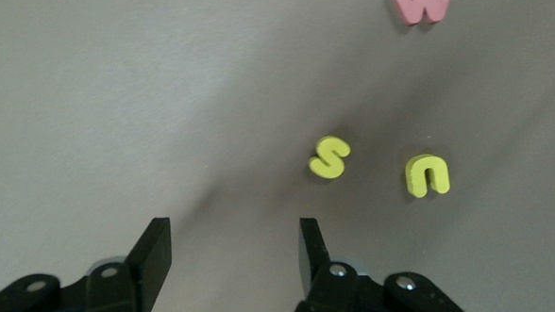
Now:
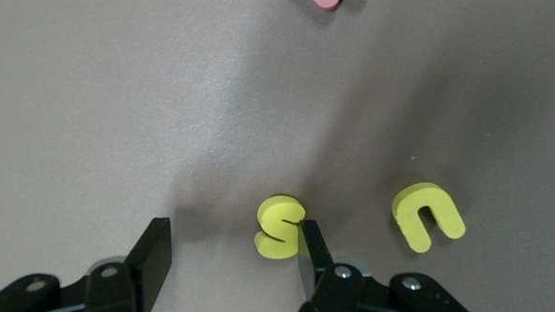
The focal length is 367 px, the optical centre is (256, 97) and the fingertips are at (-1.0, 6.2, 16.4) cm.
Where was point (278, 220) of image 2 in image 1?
[329, 150]
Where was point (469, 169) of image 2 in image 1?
[462, 149]
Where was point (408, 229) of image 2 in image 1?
[415, 180]
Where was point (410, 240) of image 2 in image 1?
[414, 188]
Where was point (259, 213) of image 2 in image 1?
[316, 143]
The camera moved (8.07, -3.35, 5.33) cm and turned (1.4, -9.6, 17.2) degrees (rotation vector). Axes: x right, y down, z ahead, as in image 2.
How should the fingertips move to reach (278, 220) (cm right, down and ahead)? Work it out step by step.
Same point in image 1: (329, 150)
Lens distortion: small
Corrected for the turn = (329, 150) rotated by (-1.4, 9.6, -17.2) degrees = (410, 127)
Shift in x = 410 − 278 = 132 px
Pixels from centre = 410 − 256 = 154 px
Depth = (focal length × move right − pixels from centre × move ahead) / shift = (367 × 8.07 − 154 × 5.33) / 132 = (2961.69 − 820.82) / 132 = 2140.87 / 132 = 16.2 cm
Right of the camera = (x − centre x) × depth / focal length = (278 − 256) × 16.2 / 367 = 1.0 cm
Down from the camera = (y − centre y) × depth / focal length = (220 − 97) × 16.2 / 367 = 5.4 cm
From the fingertips = (right, down, depth) − fingertips = (1.0, 5.4, 16.2) − (-1.0, 6.2, 16.4) = (2.0, -0.8, -0.2) cm
Is that point where the fingertips would close? maybe
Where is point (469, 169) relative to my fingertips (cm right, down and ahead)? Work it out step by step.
Same point in image 1: (462, 149)
Lens distortion: small
Corrected for the turn = (462, 149) rotated by (-1.4, 9.6, -17.2) degrees = (561, 84)
Shift in x = 561 − 469 = 92 px
Pixels from centre = 561 − 256 = 305 px
Depth = (focal length × move right − pixels from centre × move ahead) / shift = (367 × 8.07 − 305 × 5.33) / 92 = (2961.69 − 1625.65) / 92 = 1336.04 / 92 = 14.5 cm
Right of the camera = (x − centre x) × depth / focal length = (469 − 256) × 14.5 / 367 = 8.4 cm
Down from the camera = (y − centre y) × depth / focal length = (169 − 97) × 14.5 / 367 = 2.8 cm
From the fingertips = (right, down, depth) − fingertips = (8.4, 2.8, 14.5) − (-1.0, 6.2, 16.4) = (9.4, -3.4, -1.9) cm
Is that point where the fingertips would close? no
